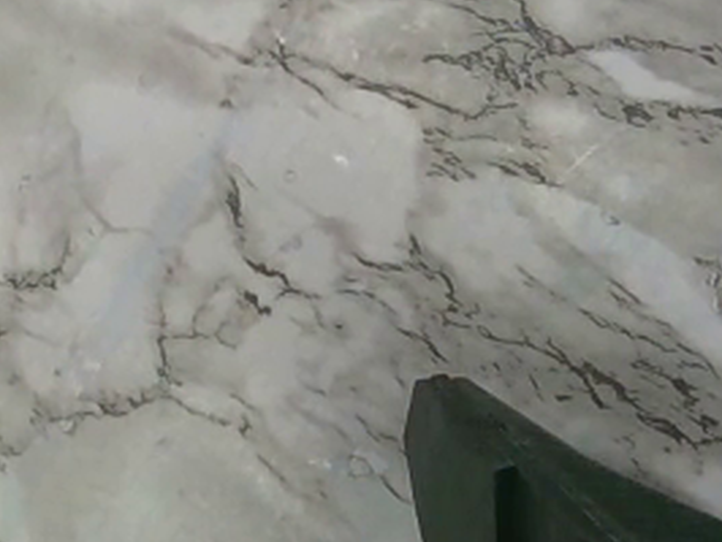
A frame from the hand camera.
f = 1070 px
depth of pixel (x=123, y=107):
224 millimeters
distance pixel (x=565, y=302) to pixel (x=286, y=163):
59 millimeters
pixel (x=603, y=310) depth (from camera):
187 millimeters
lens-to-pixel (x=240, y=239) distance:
211 millimeters
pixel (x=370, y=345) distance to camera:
200 millimeters
